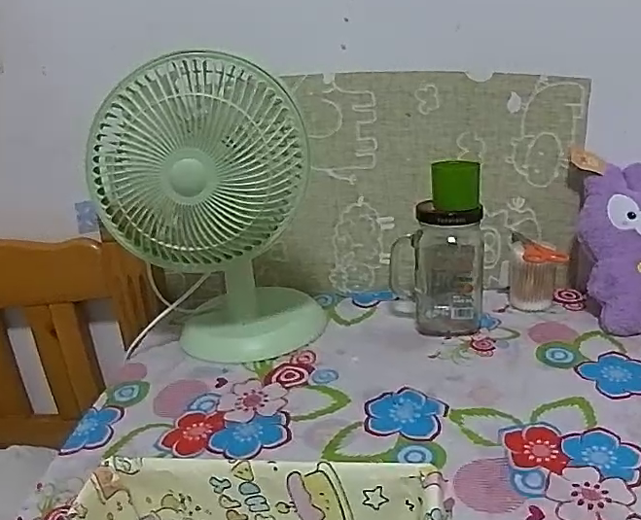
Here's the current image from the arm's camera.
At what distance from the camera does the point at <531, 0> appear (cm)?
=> 64.9
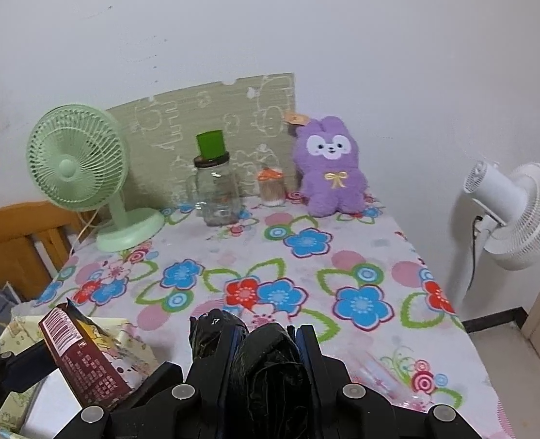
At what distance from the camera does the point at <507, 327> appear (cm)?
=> 100.7
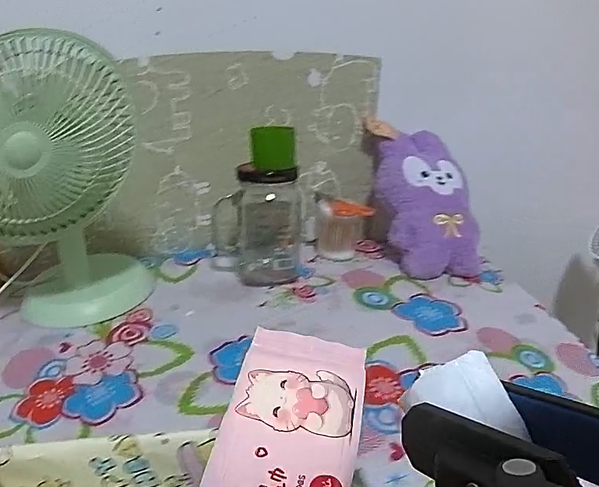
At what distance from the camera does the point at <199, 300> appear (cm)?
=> 54.2
